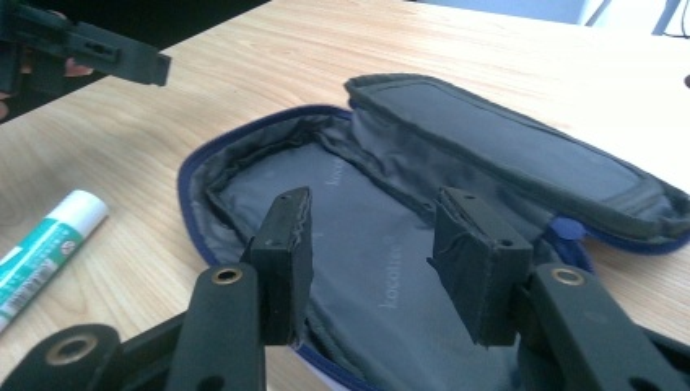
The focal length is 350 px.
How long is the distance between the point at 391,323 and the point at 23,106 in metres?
0.455

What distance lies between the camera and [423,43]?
395 mm

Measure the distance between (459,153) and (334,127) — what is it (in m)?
0.103

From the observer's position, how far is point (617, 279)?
180mm

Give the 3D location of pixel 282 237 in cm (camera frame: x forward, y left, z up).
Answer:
(7.7, 1.3, -0.9)

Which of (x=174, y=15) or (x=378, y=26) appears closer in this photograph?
(x=378, y=26)

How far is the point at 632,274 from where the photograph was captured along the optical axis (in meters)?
0.181

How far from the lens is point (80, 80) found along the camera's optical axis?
41.7cm

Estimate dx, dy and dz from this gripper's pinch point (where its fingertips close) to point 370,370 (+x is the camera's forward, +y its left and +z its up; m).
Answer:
(0.037, -0.002, -0.066)

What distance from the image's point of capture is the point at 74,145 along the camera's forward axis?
1.057 ft

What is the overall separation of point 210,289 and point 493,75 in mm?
340

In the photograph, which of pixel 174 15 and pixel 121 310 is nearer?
pixel 121 310

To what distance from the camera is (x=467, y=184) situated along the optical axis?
0.652 feet

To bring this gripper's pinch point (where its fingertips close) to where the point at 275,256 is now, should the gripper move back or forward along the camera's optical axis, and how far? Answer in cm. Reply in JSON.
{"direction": "back", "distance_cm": 3.9}

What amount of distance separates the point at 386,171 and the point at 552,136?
0.114m

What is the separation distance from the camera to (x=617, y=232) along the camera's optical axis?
153mm

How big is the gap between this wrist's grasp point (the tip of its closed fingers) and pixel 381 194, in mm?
117

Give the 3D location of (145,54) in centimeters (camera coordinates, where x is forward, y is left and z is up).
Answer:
(20.7, 11.7, 8.4)

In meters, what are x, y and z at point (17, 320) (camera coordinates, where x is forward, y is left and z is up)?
(0.200, 0.185, -0.070)

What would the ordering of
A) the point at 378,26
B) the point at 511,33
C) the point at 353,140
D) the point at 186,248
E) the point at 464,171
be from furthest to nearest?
the point at 378,26 > the point at 511,33 > the point at 353,140 > the point at 186,248 > the point at 464,171

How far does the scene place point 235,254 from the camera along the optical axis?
19.7 centimetres

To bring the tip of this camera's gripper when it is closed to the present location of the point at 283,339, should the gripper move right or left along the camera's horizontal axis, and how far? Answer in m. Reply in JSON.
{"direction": "left", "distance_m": 0.022}

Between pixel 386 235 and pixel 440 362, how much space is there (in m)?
0.074

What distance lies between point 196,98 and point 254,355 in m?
0.361

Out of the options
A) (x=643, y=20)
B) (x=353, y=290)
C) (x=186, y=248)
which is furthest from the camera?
(x=643, y=20)

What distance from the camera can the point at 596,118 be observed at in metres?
0.273

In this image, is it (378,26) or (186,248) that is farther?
(378,26)
